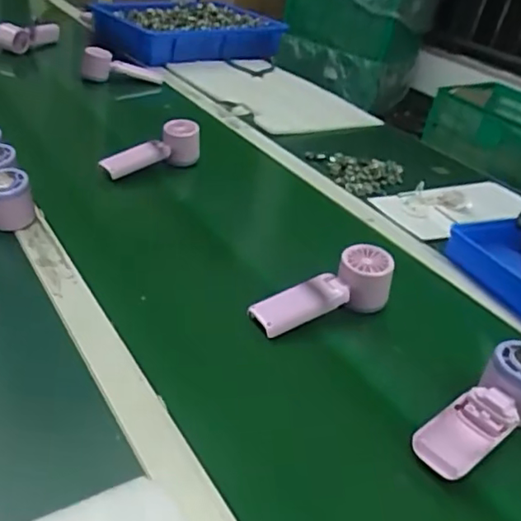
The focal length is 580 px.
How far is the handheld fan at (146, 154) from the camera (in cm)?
87.4
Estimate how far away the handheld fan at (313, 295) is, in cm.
62.0
